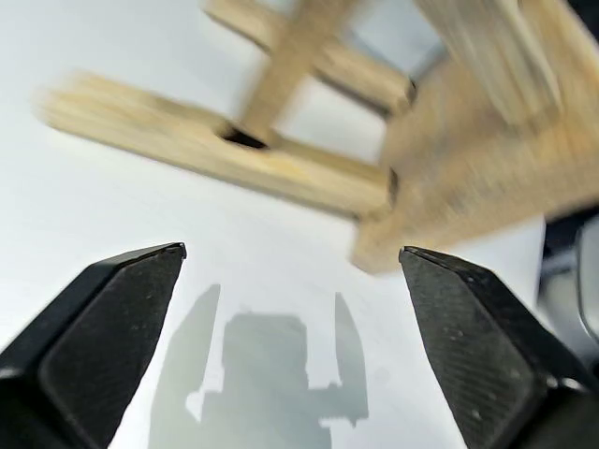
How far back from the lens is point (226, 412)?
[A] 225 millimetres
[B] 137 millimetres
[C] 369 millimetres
B

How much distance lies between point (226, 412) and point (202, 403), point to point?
12 millimetres.

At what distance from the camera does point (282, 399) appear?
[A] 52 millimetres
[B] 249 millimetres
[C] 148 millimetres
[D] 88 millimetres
C

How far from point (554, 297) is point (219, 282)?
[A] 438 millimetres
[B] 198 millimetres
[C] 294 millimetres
C

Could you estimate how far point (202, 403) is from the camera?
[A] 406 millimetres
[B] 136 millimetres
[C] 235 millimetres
B

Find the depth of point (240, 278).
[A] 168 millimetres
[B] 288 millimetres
A

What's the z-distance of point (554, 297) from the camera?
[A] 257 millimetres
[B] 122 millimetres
A

